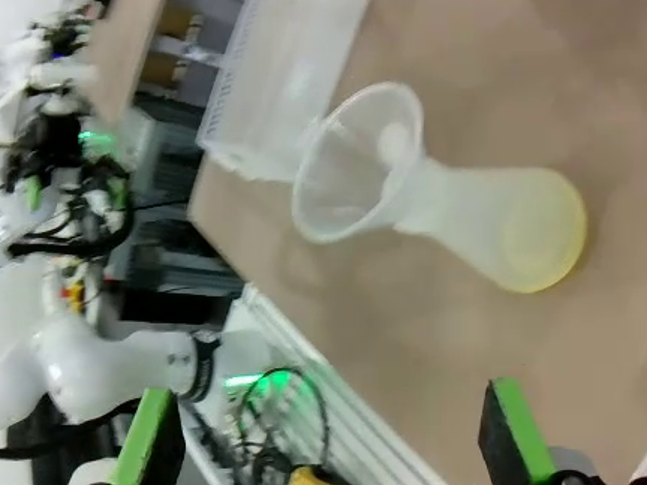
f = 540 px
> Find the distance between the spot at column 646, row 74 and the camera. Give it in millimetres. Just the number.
372
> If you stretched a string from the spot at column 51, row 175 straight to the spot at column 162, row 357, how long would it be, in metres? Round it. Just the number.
0.37
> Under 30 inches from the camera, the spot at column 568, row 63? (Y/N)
Y
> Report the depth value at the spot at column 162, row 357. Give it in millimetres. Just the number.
832
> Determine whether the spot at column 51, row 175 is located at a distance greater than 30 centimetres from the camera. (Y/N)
Y
